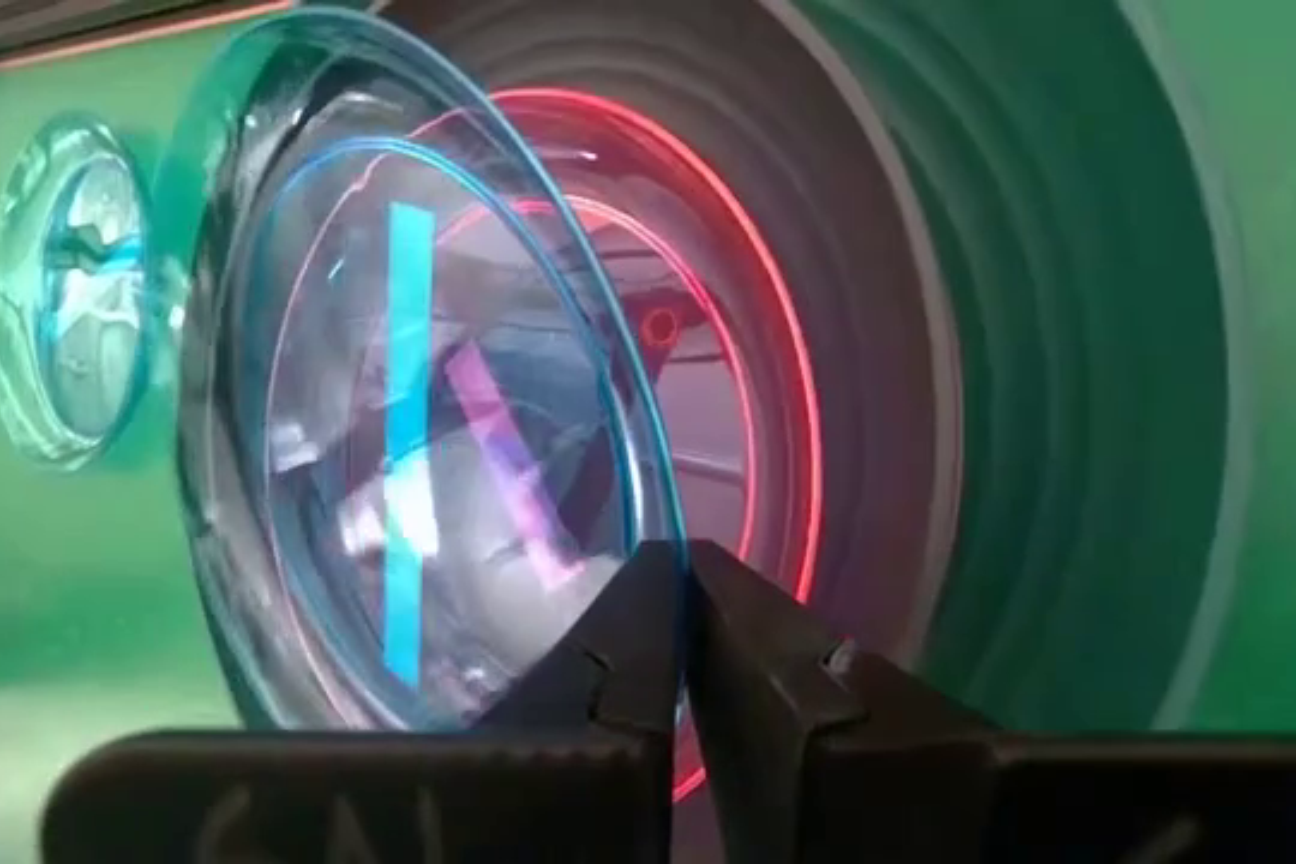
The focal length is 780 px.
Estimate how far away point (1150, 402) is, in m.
0.122
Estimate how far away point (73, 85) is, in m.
0.361
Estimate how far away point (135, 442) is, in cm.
32.6
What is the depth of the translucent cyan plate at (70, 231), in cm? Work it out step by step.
True size ≈ 16.6 cm
Edges: (66, 116), (66, 466)
Apparent size = 466 - 116 = 350 px
Distance from the camera = focal length × true size / apparent size = 780 × 16.6 / 350 = 37.0 cm
